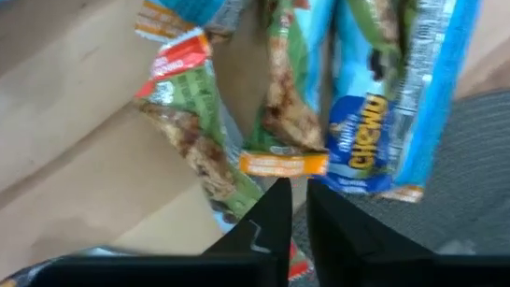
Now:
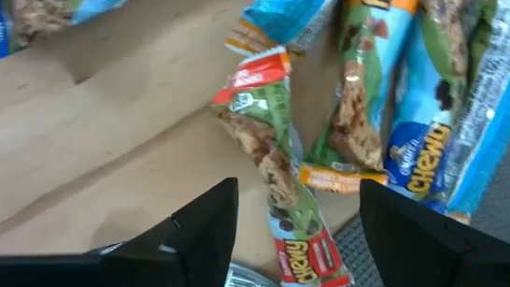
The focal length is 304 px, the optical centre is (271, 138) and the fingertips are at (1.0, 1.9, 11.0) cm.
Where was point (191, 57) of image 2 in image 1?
[107, 49]
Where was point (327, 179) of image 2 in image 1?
[268, 164]
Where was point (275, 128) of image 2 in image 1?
[199, 116]
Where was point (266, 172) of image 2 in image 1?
[195, 164]
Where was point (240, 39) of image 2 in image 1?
[151, 24]
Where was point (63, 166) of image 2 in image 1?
out of view
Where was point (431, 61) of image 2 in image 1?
[360, 30]
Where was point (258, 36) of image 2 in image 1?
[171, 19]
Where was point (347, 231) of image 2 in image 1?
[301, 216]
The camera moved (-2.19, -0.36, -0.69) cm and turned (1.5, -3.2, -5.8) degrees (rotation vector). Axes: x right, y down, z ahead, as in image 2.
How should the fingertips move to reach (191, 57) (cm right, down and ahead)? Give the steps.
In image 1: (107, 49)
Lens distortion: small
Without the rotation = (107, 49) rotated by (-1.5, 3.2, 5.8) degrees = (138, 45)
Parallax in x = 138 − 191 = -53 px
Pixels from centre = 138 − 271 = -133 px
Depth = (focal length × move right − pixels from centre × move ahead) ÷ parallax = (304 × (-2.19) − (-133) × (-0.69)) ÷ (-53) = (-665.76 − 91.77) ÷ (-53) = -757.53 ÷ (-53) = 14.3 cm
Right of the camera = (x − centre x) × depth ÷ focal length = (191 − 271) × 14.3 ÷ 304 = -3.8 cm
Down from the camera = (y − centre y) × depth ÷ focal length = (57 − 138) × 14.3 ÷ 304 = -3.8 cm
From the fingertips = (right, down, depth) − fingertips = (-3.8, -3.8, 14.3) − (1.0, 1.9, 11.0) = (-4.8, -5.7, 3.3) cm
Would the fingertips close on that exact spot? no
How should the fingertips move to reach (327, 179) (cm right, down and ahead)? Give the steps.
In image 1: (268, 164)
Lens distortion: small
Without the rotation = (268, 164) rotated by (-1.5, 3.2, 5.8) degrees = (282, 172)
Parallax in x = 282 − 327 = -45 px
Pixels from centre = 282 − 271 = 11 px
Depth = (focal length × move right − pixels from centre × move ahead) ÷ parallax = (304 × (-2.19) − 11 × (-0.69)) ÷ (-45) = (-665.76 − (-7.59)) ÷ (-45) = -658.17 ÷ (-45) = 14.6 cm
Right of the camera = (x − centre x) × depth ÷ focal length = (327 − 271) × 14.6 ÷ 304 = 2.7 cm
Down from the camera = (y − centre y) × depth ÷ focal length = (179 − 138) × 14.6 ÷ 304 = 2.0 cm
From the fingertips = (right, down, depth) − fingertips = (2.7, 2.0, 14.6) − (1.0, 1.9, 11.0) = (1.7, 0.1, 3.6) cm
Would the fingertips close on that exact spot? no
